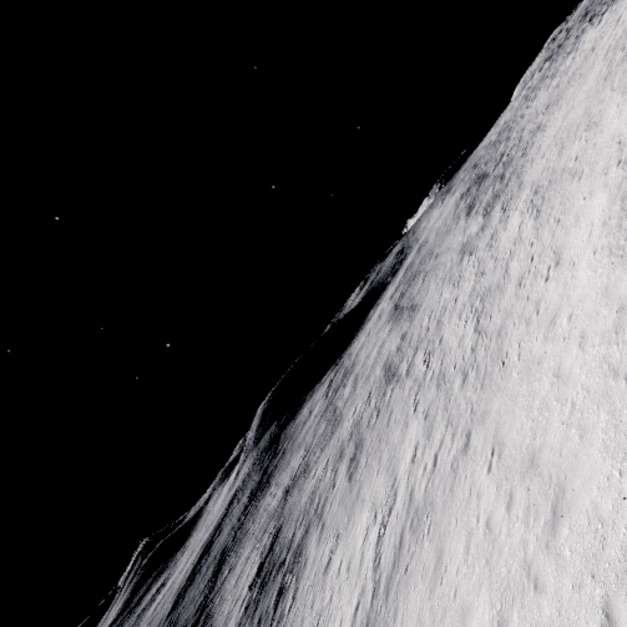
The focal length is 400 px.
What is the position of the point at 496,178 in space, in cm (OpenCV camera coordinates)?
(1677, -1210, 3598)

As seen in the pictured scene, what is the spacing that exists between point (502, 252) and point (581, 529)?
54.9 ft

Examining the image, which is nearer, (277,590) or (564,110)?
(564,110)

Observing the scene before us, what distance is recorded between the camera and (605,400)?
7321mm

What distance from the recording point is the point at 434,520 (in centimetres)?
1348

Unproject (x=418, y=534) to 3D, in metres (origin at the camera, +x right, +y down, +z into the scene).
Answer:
(4.02, 8.38, 14.39)

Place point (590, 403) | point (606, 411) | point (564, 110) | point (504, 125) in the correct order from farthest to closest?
point (504, 125)
point (564, 110)
point (590, 403)
point (606, 411)

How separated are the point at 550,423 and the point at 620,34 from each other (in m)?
24.0

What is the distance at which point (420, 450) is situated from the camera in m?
18.3

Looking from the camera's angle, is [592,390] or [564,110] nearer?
[592,390]

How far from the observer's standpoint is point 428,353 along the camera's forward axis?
2547 centimetres

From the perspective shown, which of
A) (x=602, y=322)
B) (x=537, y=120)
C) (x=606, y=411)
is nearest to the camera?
(x=606, y=411)

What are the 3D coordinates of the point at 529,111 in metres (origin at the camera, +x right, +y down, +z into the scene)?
(23.71, -21.87, 43.51)

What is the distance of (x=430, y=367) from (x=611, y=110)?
14427mm

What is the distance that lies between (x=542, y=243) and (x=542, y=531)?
11.6 metres

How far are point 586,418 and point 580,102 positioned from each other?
69.8ft

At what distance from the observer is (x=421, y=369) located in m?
24.9

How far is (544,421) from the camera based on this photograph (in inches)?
366

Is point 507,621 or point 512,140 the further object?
point 512,140

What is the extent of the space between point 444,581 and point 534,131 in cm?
3346

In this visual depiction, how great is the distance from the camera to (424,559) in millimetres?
12917

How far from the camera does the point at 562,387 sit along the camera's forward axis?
29.9 ft

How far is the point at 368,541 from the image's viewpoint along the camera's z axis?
64.5 ft
